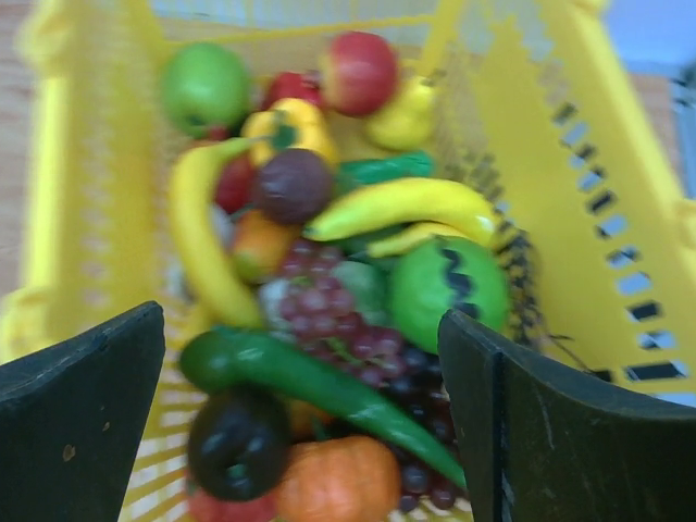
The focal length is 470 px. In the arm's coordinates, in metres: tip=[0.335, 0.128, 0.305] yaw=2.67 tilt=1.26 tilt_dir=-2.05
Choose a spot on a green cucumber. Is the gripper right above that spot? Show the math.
Green cucumber: at (319, 383)
Going straight down, the gripper lands at: (308, 379)
Gap right in the image ≈ 0.006 m
Gap up in the image ≈ -0.001 m
Image right, in the arm's axes = (cos(yaw), sin(yaw)) = (cos(2.67), sin(2.67)) = (-0.891, 0.454)
Image up, in the arm's axes = (-sin(yaw), cos(yaw)) = (-0.454, -0.891)
Move = gap right × image right + gap up × image up = 0.006 × (-0.891, 0.454) + (-0.001) × (-0.454, -0.891) = (-0.005, 0.004) m
New position = tip + move = (0.335, 0.128) + (-0.005, 0.004) = (0.330, 0.132) m
Length of the move = √((-0.005)² + 0.004²) = 0.006 m
Lined up (within 0.02 m)? 0.006 < 0.02, so yes
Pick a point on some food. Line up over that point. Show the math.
Food: at (342, 218)
Going straight down, the gripper lands at: (308, 379)
Gap right in the image ≈ 0.024 m
Gap up in the image ≈ 0.112 m
Image right, in the arm's axes = (cos(yaw), sin(yaw)) = (cos(2.67), sin(2.67)) = (-0.891, 0.454)
Image up, in the arm's axes = (-sin(yaw), cos(yaw)) = (-0.454, -0.891)
Move = gap right × image right + gap up × image up = 0.024 × (-0.891, 0.454) + 0.112 × (-0.454, -0.891) = (-0.072, -0.089) m
New position = tip + move = (0.335, 0.128) + (-0.072, -0.089) = (0.263, 0.039) m
Length of the move = √((-0.072)² + (-0.089)²) = 0.114 m
Lined up to begin with (within 0.02 m)? 0.114 ≥ 0.02, so no
